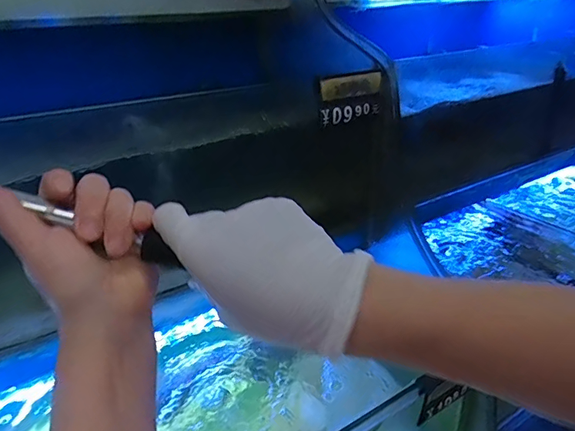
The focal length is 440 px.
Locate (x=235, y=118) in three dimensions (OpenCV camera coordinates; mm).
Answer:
(-74, -137, 622)

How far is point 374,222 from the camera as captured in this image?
2.607ft

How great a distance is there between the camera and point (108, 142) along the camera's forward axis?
0.603 metres

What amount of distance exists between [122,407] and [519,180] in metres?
0.996

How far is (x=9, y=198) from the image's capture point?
0.272 m

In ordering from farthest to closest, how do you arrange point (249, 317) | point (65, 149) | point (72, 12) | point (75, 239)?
point (72, 12), point (65, 149), point (75, 239), point (249, 317)

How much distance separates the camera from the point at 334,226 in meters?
0.831

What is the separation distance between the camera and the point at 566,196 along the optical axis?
1173 millimetres

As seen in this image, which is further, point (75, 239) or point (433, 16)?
point (433, 16)

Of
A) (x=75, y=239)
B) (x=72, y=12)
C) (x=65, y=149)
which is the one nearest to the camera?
(x=75, y=239)

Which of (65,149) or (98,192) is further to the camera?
(65,149)

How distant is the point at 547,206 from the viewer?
1.136 metres

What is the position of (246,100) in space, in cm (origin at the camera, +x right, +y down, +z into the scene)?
(-6.0, -16.9, 64.8)

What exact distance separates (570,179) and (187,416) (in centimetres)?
117.3

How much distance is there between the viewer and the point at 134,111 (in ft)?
2.150

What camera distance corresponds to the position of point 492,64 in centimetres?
86.5

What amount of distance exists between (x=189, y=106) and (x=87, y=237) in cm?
43.3

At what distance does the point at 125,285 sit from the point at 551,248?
0.994 metres

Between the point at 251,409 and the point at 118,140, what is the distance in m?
0.423

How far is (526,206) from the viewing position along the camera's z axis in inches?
45.18

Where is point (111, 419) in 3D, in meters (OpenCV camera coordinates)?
(-0.097, 0.112, 0.243)

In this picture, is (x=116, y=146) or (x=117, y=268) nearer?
(x=117, y=268)

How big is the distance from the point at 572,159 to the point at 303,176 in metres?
0.697
